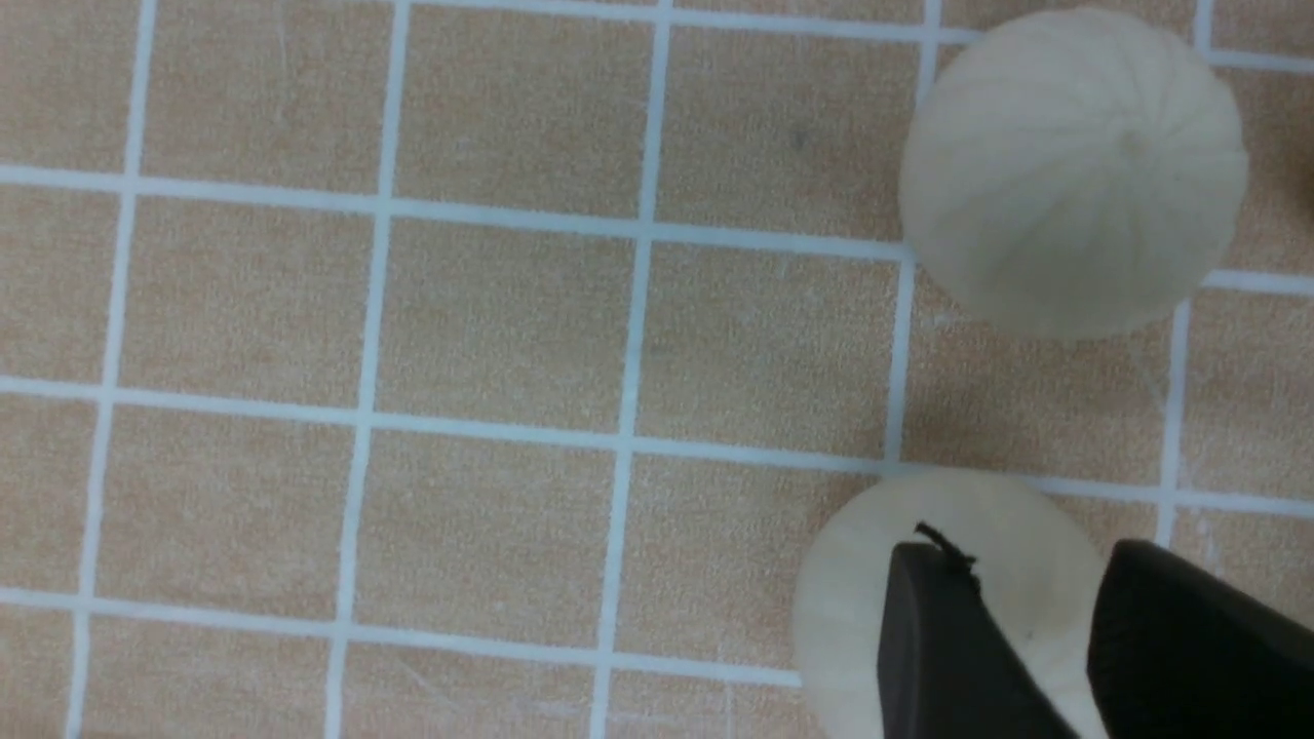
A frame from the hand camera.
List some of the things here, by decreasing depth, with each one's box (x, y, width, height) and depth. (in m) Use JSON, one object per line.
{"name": "white round object", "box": [793, 469, 315, 270], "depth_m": 0.133}
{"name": "white round object", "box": [899, 7, 349, 333], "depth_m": 0.130}

